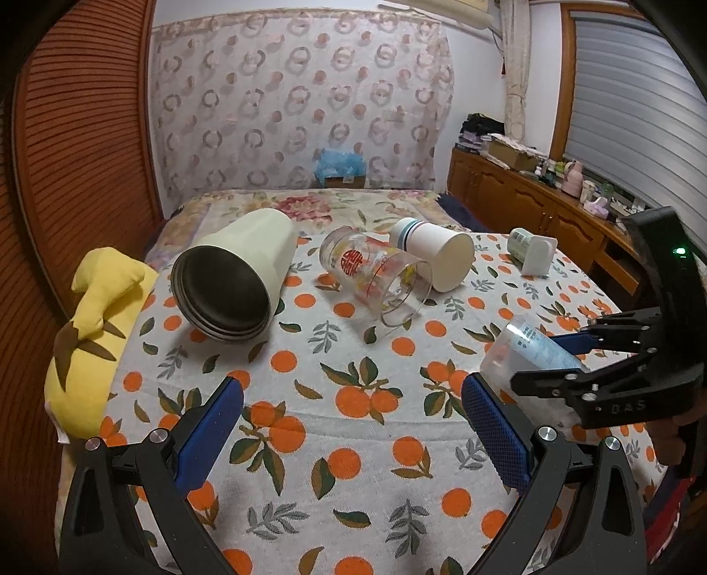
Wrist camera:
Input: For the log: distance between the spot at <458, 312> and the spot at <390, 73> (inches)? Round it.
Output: About 83 in
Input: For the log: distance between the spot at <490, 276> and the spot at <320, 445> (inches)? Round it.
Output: About 12 in
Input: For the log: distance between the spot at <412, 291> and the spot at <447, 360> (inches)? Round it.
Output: About 3 in
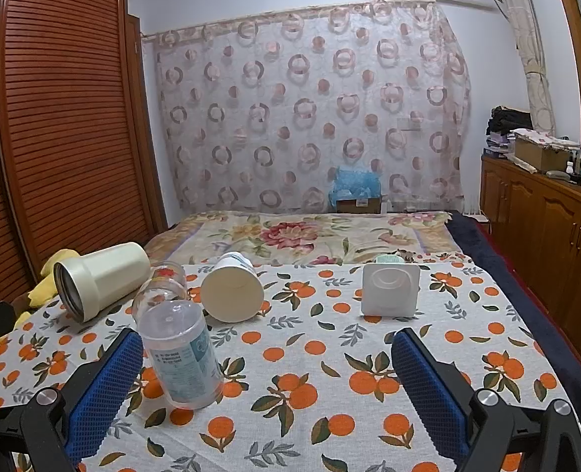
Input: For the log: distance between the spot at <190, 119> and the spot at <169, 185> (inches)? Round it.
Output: About 22 in
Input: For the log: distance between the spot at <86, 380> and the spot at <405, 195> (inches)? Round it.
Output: About 88 in
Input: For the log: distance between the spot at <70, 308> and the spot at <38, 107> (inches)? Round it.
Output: About 33 in
